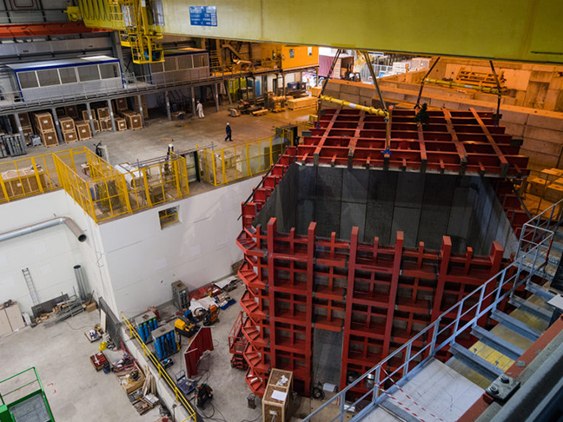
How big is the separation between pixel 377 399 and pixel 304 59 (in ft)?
91.5

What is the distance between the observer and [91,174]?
50.1ft

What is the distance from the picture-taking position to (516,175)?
9.96 meters

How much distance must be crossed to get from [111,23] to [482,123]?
59.3 feet

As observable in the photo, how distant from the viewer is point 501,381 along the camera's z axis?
233cm

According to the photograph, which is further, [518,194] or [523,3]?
[518,194]

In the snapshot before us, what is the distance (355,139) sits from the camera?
39.2ft

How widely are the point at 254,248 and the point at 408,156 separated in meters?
4.90

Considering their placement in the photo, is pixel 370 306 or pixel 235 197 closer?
pixel 370 306

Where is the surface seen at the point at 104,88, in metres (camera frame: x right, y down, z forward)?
(-9.84, -6.85, 22.08)

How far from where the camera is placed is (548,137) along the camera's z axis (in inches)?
541

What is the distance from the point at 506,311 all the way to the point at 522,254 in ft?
5.64

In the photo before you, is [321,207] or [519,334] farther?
[321,207]

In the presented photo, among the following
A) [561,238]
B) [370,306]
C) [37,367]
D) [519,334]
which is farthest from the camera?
[37,367]

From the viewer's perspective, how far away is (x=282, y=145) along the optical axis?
57.0 feet

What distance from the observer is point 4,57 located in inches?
843

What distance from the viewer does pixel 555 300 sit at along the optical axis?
476 centimetres

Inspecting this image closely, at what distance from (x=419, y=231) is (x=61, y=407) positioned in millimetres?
13302

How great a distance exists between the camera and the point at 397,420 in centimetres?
467

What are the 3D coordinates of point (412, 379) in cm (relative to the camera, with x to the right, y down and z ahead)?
(169, 217, 509)

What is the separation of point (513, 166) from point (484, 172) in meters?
0.92

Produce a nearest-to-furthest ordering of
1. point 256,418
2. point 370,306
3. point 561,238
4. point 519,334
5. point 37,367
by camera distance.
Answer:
point 519,334, point 561,238, point 370,306, point 256,418, point 37,367

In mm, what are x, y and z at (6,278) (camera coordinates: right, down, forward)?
(-10396, 2546, 15105)
